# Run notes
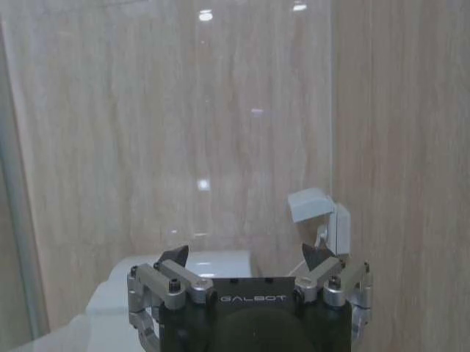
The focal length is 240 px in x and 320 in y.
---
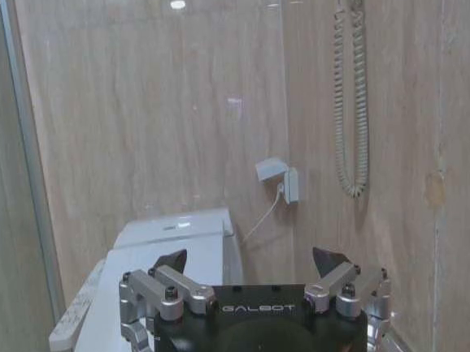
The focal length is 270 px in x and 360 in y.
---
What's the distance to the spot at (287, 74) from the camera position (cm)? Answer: 106.8 cm
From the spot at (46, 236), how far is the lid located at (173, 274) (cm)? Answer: 128.4 cm
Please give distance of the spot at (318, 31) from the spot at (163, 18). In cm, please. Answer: 65.8 cm
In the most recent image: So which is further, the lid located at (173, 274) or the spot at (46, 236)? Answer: the spot at (46, 236)
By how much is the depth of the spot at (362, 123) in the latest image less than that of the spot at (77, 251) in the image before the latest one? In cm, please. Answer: 38.9 cm
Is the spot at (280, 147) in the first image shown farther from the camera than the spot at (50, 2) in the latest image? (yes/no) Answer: no
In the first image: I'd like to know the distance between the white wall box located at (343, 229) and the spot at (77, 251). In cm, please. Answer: 90.5 cm
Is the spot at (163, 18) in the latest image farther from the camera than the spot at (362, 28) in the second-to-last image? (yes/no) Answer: yes
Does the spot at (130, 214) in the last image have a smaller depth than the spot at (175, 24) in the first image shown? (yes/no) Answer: no
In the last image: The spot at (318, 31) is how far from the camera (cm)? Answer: 70.9 cm
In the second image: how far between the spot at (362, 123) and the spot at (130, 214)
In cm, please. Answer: 100.0 cm
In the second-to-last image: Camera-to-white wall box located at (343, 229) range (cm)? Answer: 64.5 cm
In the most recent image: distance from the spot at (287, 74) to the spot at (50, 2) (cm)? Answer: 97.6 cm
